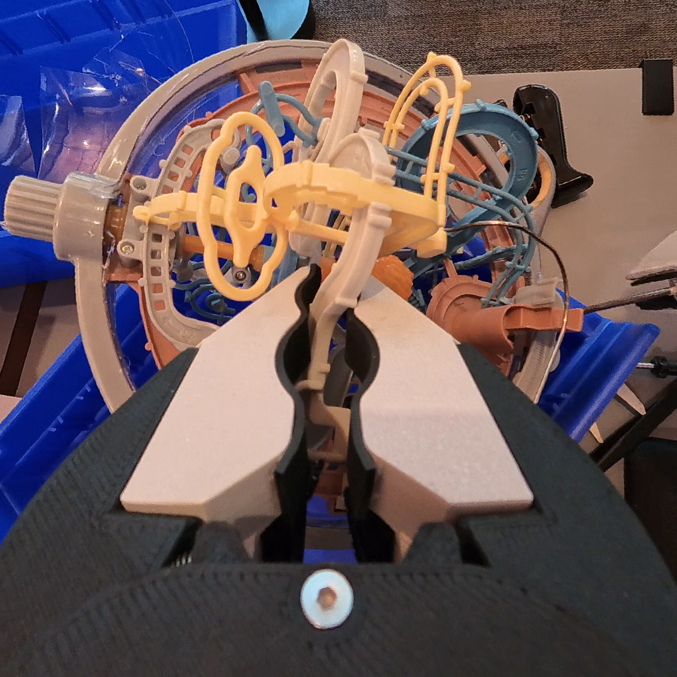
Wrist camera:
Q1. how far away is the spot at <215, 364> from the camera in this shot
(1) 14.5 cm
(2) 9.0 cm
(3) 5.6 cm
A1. 2

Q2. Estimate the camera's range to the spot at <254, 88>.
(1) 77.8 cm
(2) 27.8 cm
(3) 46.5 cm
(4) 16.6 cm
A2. 4

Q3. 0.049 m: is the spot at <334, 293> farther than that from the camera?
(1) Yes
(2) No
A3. 1

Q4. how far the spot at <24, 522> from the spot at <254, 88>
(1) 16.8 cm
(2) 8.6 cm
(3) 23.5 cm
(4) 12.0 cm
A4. 1

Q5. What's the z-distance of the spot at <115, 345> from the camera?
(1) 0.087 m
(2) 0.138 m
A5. 2

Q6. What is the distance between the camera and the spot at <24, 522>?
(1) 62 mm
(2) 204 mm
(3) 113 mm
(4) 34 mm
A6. 1

